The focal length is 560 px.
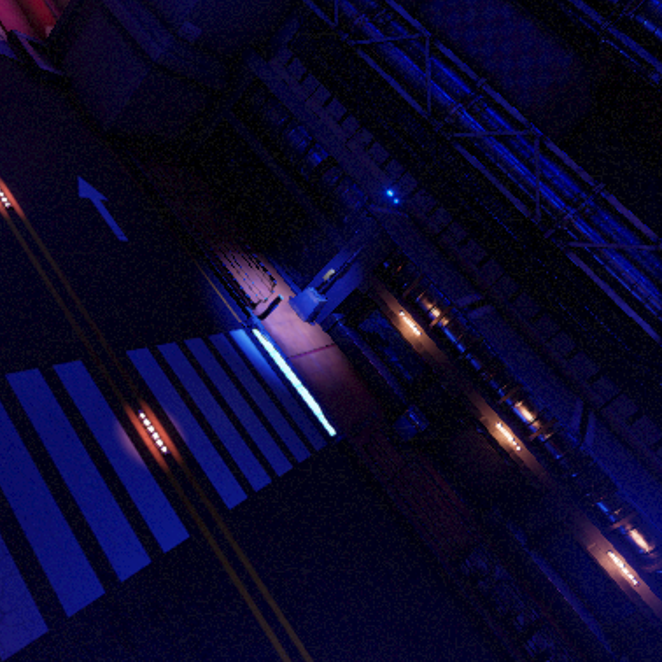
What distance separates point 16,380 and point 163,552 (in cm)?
443

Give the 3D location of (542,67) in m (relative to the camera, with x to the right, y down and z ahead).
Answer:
(8.28, -10.39, 20.66)

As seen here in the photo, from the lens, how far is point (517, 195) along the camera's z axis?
727 inches

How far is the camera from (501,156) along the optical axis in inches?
679

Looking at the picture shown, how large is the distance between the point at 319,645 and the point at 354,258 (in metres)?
12.8

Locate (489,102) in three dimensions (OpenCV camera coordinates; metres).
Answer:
(5.45, -7.92, 18.30)

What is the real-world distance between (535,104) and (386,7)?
23.0 feet

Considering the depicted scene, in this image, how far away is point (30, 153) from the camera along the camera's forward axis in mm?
16806

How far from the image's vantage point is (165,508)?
473 inches

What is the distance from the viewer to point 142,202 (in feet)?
64.2

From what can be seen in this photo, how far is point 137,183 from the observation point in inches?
797

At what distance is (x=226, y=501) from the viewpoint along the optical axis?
13302mm

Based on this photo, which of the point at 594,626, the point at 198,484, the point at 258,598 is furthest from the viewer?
the point at 594,626

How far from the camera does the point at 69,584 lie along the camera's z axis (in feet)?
32.1

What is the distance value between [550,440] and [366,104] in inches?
555

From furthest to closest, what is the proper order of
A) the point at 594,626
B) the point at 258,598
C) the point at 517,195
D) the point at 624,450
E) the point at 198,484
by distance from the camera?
the point at 594,626 → the point at 517,195 → the point at 624,450 → the point at 198,484 → the point at 258,598

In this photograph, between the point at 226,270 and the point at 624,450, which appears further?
the point at 226,270

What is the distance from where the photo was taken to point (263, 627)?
11879 mm

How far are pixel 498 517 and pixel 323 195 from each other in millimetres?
13401

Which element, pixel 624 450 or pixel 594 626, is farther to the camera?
pixel 594 626

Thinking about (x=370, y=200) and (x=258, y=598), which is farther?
(x=370, y=200)

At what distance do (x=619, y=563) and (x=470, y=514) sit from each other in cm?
465

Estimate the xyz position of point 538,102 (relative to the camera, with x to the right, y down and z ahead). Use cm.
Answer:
(827, -917, 2118)
